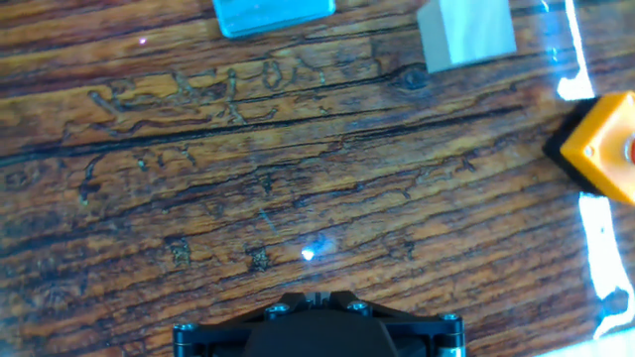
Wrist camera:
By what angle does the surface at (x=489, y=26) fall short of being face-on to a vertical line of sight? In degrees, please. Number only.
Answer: 1
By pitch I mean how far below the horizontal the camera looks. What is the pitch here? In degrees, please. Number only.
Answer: 82
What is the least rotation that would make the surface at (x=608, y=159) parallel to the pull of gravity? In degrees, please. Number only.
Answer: 87
